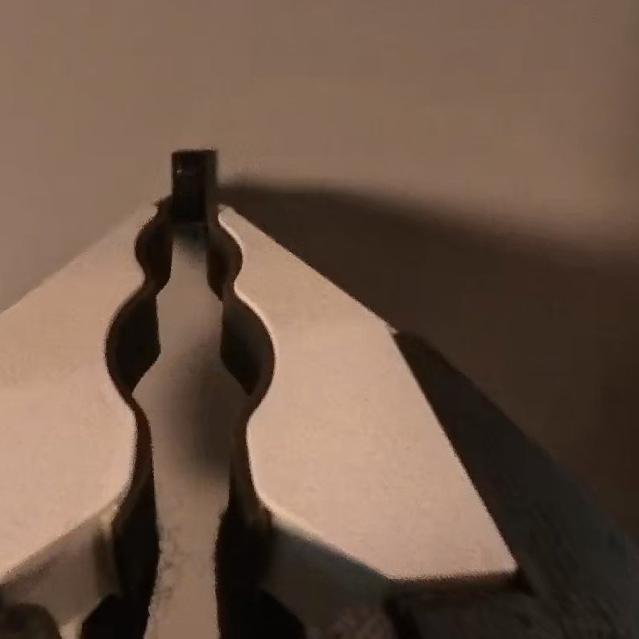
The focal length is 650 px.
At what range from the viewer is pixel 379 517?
0.243 ft

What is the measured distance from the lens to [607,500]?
0.194 meters

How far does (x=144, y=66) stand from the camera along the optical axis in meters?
0.141

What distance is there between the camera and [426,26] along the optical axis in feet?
0.514

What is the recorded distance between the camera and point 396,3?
0.154 m

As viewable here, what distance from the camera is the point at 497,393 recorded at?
180 millimetres

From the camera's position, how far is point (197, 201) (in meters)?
0.147

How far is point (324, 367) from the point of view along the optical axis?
3.64 inches

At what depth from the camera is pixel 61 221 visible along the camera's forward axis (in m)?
0.143
